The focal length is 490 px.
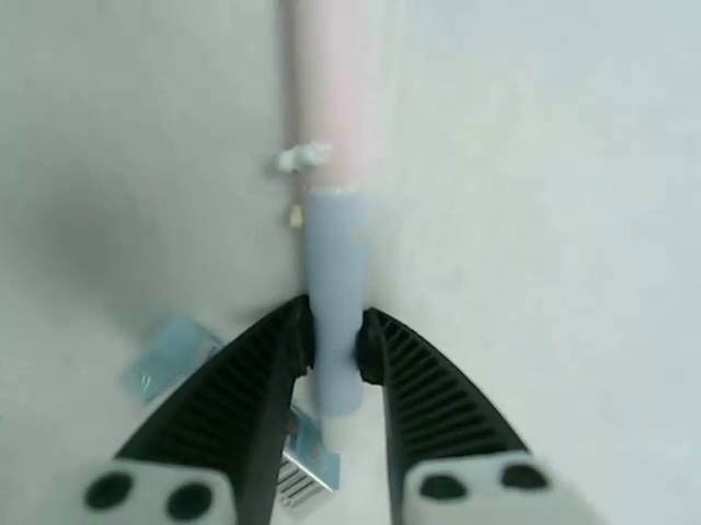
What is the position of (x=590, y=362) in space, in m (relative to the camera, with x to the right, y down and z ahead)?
(0.074, 0.032, 0.159)

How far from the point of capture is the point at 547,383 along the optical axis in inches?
6.42

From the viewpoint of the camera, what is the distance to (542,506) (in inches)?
2.92

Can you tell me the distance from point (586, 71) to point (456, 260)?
0.188 ft

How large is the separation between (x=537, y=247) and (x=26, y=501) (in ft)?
0.64

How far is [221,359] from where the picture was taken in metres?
0.11

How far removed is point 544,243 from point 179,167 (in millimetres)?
100

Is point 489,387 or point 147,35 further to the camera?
point 489,387

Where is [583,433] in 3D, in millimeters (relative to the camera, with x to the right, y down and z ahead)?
(77, 60, 173)

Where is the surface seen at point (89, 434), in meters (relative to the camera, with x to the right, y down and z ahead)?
(-0.090, 0.057, 0.164)

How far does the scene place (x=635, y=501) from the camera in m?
0.19

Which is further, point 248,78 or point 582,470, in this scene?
point 582,470

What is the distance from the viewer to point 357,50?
113 mm

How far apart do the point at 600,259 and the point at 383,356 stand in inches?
2.85

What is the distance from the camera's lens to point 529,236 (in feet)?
0.45

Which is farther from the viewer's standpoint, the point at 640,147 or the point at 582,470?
the point at 582,470

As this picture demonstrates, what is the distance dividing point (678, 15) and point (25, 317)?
0.610 ft

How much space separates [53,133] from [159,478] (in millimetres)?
87

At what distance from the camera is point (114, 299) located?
0.472 ft

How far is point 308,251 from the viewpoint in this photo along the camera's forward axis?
12.8 cm

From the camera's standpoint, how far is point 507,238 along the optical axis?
0.456 ft
